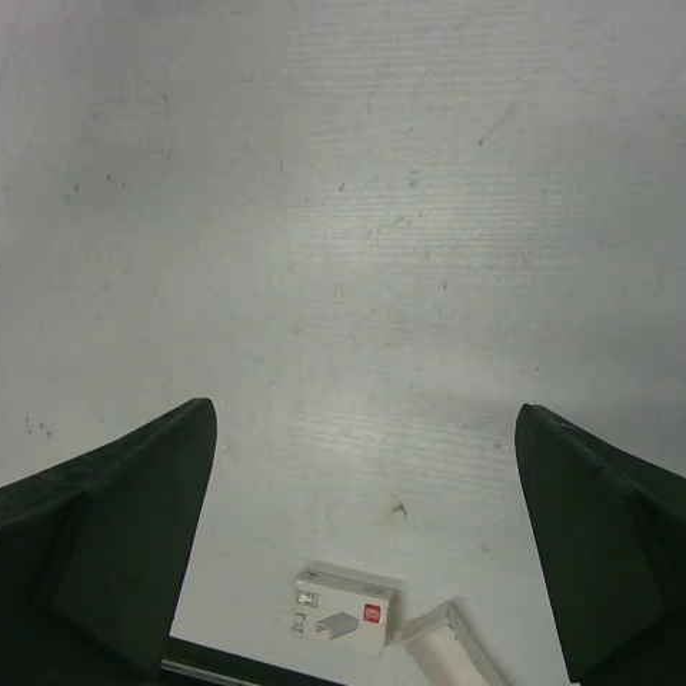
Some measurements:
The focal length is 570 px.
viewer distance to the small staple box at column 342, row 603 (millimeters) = 284
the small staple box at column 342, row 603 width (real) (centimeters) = 4.9
